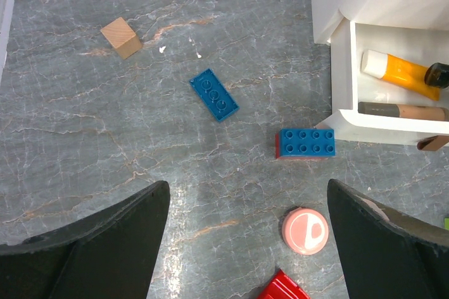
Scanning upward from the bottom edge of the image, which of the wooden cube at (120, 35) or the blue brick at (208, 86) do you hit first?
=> the blue brick
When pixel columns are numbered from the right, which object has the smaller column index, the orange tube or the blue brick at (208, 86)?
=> the orange tube
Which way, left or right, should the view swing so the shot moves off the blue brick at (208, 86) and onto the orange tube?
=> right
